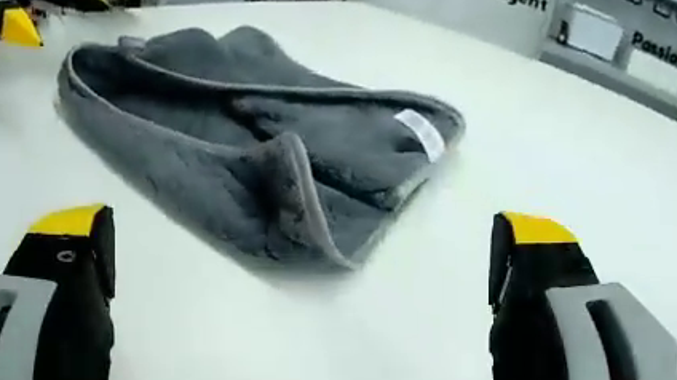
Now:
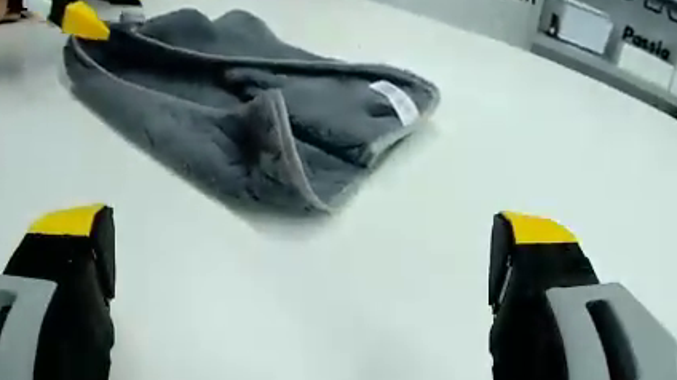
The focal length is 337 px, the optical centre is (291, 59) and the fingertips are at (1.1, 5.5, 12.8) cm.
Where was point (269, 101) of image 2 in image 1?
[288, 149]
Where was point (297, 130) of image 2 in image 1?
[317, 172]
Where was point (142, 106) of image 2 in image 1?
[144, 143]
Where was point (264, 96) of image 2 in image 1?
[281, 141]
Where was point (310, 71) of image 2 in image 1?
[327, 99]
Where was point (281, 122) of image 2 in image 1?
[302, 174]
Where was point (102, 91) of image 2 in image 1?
[100, 125]
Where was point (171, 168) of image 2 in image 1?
[178, 218]
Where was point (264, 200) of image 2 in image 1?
[284, 261]
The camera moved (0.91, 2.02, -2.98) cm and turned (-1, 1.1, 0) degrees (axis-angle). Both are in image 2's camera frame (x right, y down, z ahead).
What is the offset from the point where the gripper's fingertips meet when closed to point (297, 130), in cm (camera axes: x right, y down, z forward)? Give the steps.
Match in image 1: (317, 172)
Lens distortion: too large to triangulate
Depth by eye ≈ 27.0 cm
Right of the camera = (x - centre x) · depth / focal length = (297 - 291) · 27.0 / 337 = 0.5 cm
Down from the camera = (y - centre y) · depth / focal length = (130 - 59) · 27.0 / 337 = 5.7 cm
Offset = (right, down, depth) - fingertips = (0.5, 5.7, 27.0) - (1.1, 5.5, 12.8) = (-0.6, 0.2, 14.2) cm
Between the fingers? no
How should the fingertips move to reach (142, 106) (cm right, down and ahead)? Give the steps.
Match in image 1: (144, 143)
Lens distortion: too large to triangulate
Depth by eye ≈ 27.0 cm
Right of the camera ≈ -12.9 cm
Down from the camera ≈ 4.0 cm
Offset = (right, down, depth) - fingertips = (-12.9, 4.0, 27.0) - (1.1, 5.5, 12.8) = (-14.0, -1.5, 14.2) cm
Between the fingers? no
